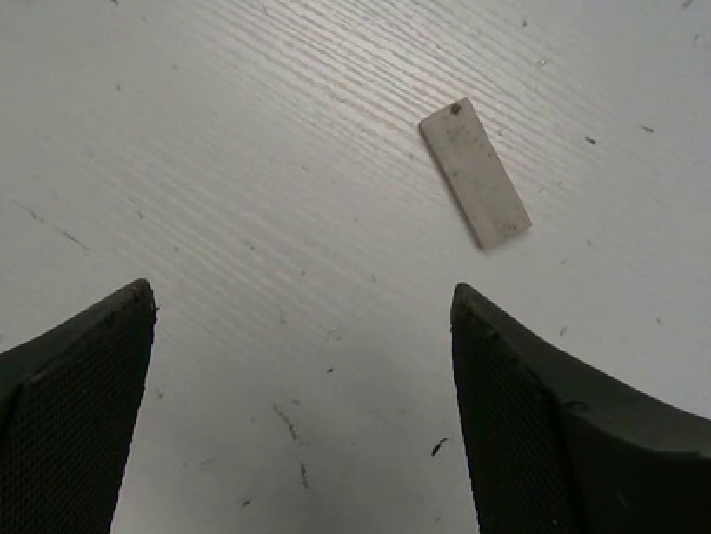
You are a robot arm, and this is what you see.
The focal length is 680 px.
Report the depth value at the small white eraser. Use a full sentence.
The distance from the camera to the small white eraser comes out to 25.3 cm.
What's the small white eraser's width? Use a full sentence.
The real width of the small white eraser is roughly 2.0 cm.
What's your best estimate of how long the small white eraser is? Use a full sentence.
The span of the small white eraser along its longest direction is 5.4 cm.
